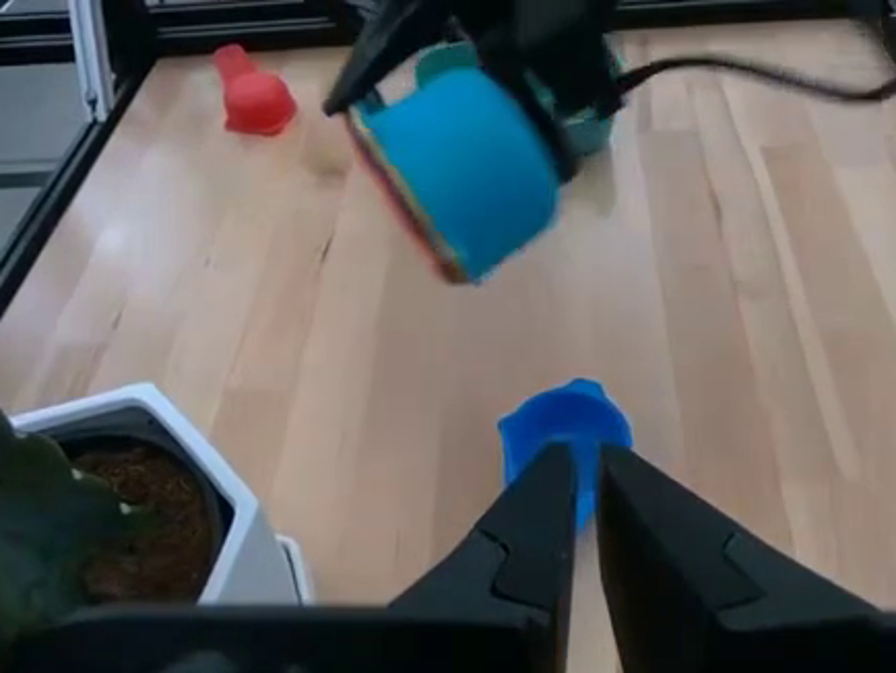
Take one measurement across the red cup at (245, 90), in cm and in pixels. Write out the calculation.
Physical span ~ 5.1 cm
Edges: (224, 94), (283, 84)
Apparent span = sqrt((283 - 224)**2 + (94 - 84)**2) = 60 px
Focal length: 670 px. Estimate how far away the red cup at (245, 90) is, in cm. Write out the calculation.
Distance from the camera = focal length * physical span / apparent span = 670 * 5.1 / 60 = 56.9 cm
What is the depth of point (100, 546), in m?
0.207
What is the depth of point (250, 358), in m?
0.435
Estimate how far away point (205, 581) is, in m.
0.225
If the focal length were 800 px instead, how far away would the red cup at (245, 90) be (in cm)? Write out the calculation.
Distance from the camera = focal length * physical span / apparent span = 800 * 5.1 / 60 = 68.0 cm
